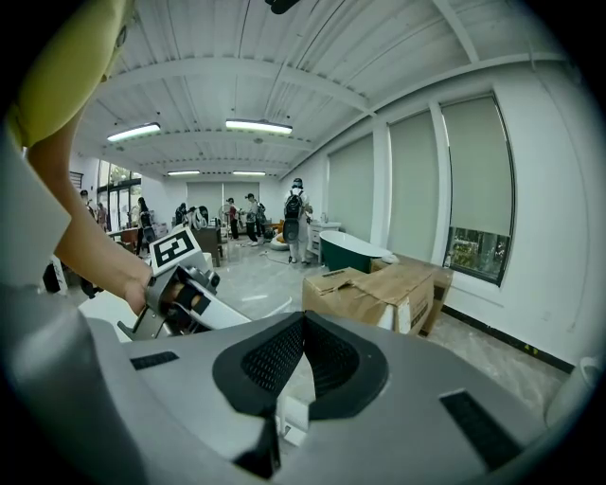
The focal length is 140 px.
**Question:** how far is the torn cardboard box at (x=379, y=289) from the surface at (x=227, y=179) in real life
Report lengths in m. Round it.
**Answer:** Approx. 5.3 m.

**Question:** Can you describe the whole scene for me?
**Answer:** This is a wide, fisheye view of a bright indoor room with a ribbed white ceiling and a shiny floor. A gripper fills the foreground, with someone's arm and a device carrying a square marker on the left and a cardboard box beyond it. Several people are standing in the background, and tall windows with blinds line the right wall.

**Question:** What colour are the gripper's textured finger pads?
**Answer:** Black.

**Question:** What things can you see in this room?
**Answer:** I can see a cardboard box, a bathtub, several people, ceiling lights, windows with blinds, and a gripper with a black-and-white marker near a person's arm.

